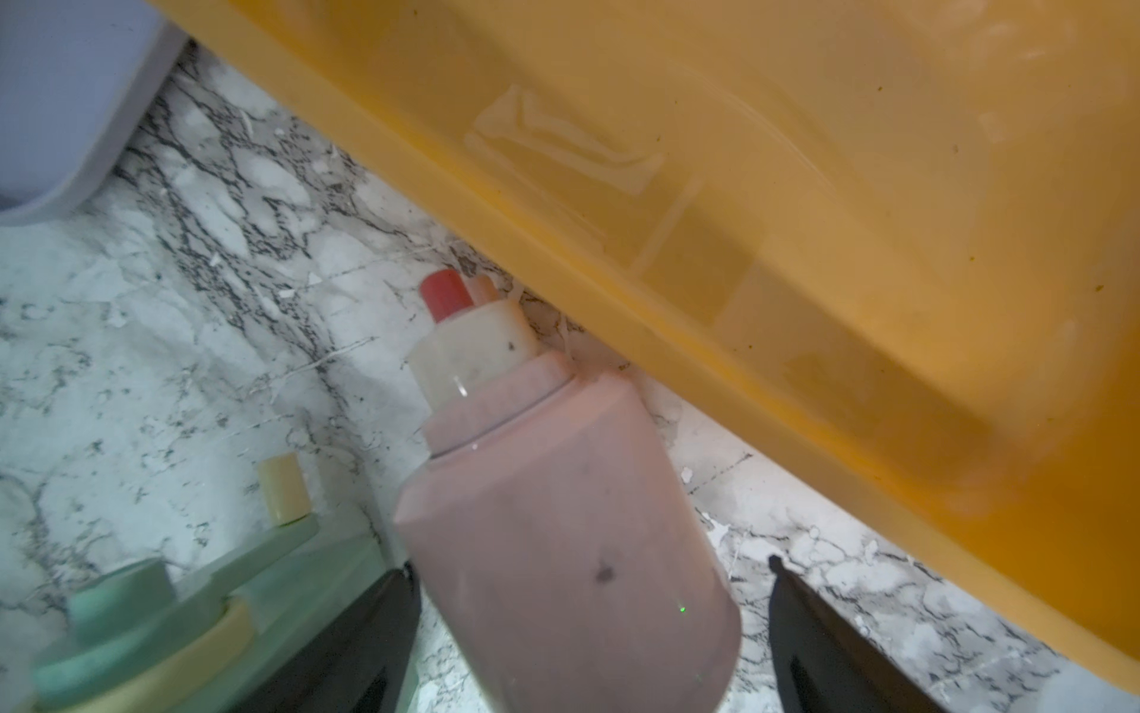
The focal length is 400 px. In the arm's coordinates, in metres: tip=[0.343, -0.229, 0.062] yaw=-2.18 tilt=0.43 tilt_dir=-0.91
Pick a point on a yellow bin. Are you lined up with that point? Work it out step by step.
Yellow bin: at (821, 199)
Where the gripper would land: (564, 499)
Gap right in the picture: about 0.096 m
Gap up in the picture: about 0.104 m
Picture right, in the arm's axes = (cos(yaw), sin(yaw)) = (cos(-2.18), sin(-2.18)) = (-0.572, -0.820)
Picture up, in the arm's axes = (-sin(yaw), cos(yaw)) = (0.820, -0.572)
Move = gap right * picture right + gap up * picture up = 0.096 * (-0.572, -0.820) + 0.104 * (0.820, -0.572) = (0.030, -0.138) m
New position = tip + move = (0.343, -0.229) + (0.030, -0.138) = (0.373, -0.367) m
Length of the move = sqrt(0.030^2 + (-0.138)^2) = 0.141 m
Lined up (within 0.02 m)? 0.141 >= 0.02, so no
